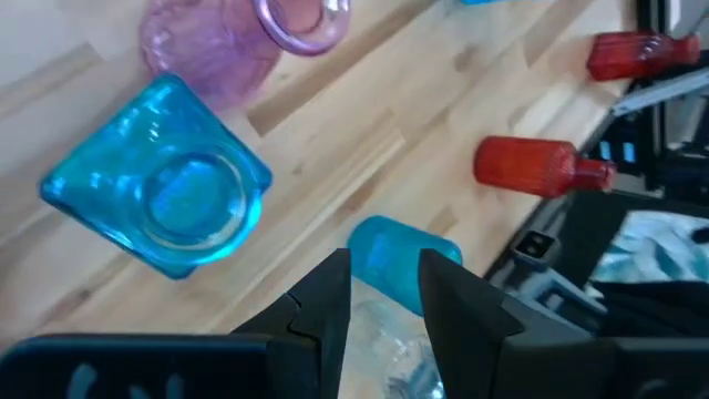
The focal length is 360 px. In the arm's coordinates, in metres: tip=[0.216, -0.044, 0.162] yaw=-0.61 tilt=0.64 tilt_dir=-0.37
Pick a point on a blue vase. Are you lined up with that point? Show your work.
Blue vase: at (384, 243)
Going straight down, the gripper lands at: (222, 188)
Offset right in the image ≈ 0.118 m
Offset up in the image ≈ -0.053 m
Image right, in the arm's axes = (cos(yaw), sin(yaw)) = (cos(-0.61), sin(-0.61)) = (0.820, -0.573)
Image up, in the arm's axes = (-sin(yaw), cos(yaw)) = (0.573, 0.820)
Move = offset right * image right + offset up * image up = 0.118 * (0.820, -0.573) + (-0.053) * (0.573, 0.820) = (0.066, -0.111) m
New position = tip + move = (0.216, -0.044) + (0.066, -0.111) = (0.282, -0.155) m
Distance to move = sqrt(0.066^2 + (-0.111)^2) = 0.129 m
Lined up (within 0.02 m)? 0.129 >= 0.02, so no
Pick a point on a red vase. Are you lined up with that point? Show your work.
Red vase: at (540, 167)
Going straight down, the gripper lands at: (222, 188)
Offset right in the image ≈ 0.282 m
Offset up in the image ≈ 0.002 m
Image right, in the arm's axes = (cos(yaw), sin(yaw)) = (cos(-0.61), sin(-0.61)) = (0.820, -0.573)
Image up, in the arm's axes = (-sin(yaw), cos(yaw)) = (0.573, 0.820)
Move = offset right * image right + offset up * image up = 0.282 * (0.820, -0.573) + 0.002 * (0.573, 0.820) = (0.232, -0.160) m
New position = tip + move = (0.216, -0.044) + (0.232, -0.160) = (0.448, -0.204) m
Distance to move = sqrt(0.232^2 + (-0.160)^2) = 0.282 m
Lined up (within 0.02 m)? 0.282 >= 0.02, so no
